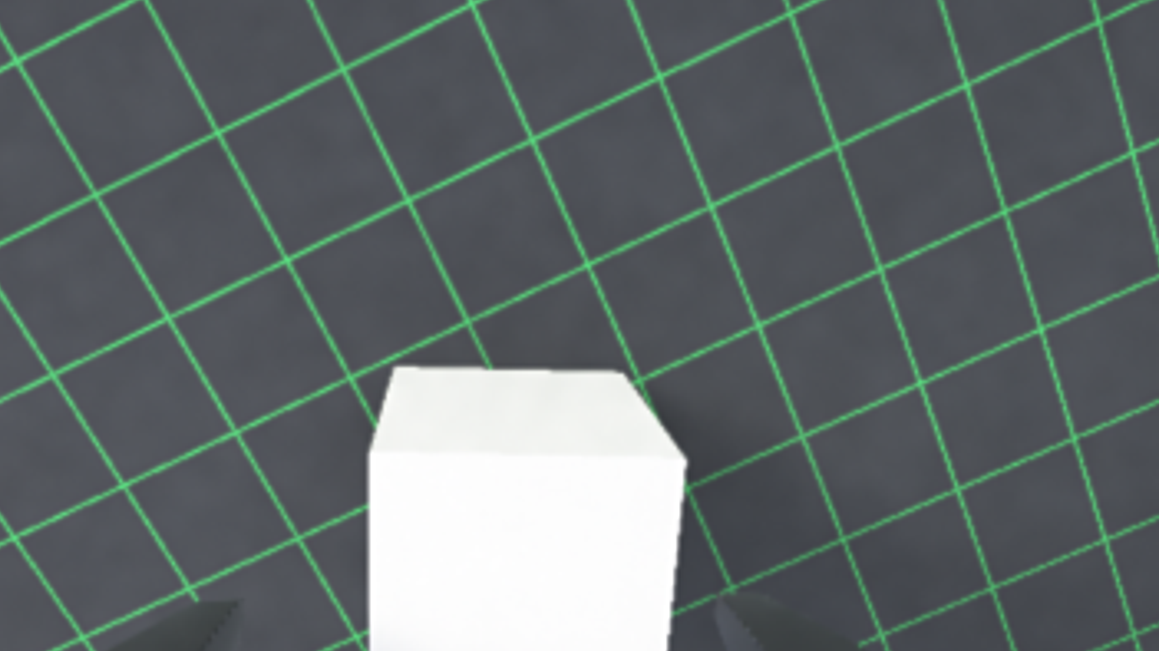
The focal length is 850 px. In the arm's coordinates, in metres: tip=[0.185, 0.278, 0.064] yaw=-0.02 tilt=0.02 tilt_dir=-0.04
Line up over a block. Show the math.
Block: at (520, 523)
Spot straight below the gripper: (479, 582)
Gap right in the picture ≈ 0.005 m
Gap up in the picture ≈ 0.008 m
Picture right, in the arm's axes = (cos(yaw), sin(yaw)) = (cos(-0.02), sin(-0.02)) = (1.000, -0.020)
Picture up, in the arm's axes = (-sin(yaw), cos(yaw)) = (0.020, 1.000)
Move = gap right × picture right + gap up × picture up = 0.005 × (1.000, -0.020) + 0.008 × (0.020, 1.000) = (0.005, 0.008) m
Goal = tip + move = (0.185, 0.278) + (0.005, 0.008) = (0.190, 0.286) m
Length of the move = √(0.005² + 0.008²) = 0.009 m
Lined up already (within 0.02 m)? 0.009 < 0.02, so yes
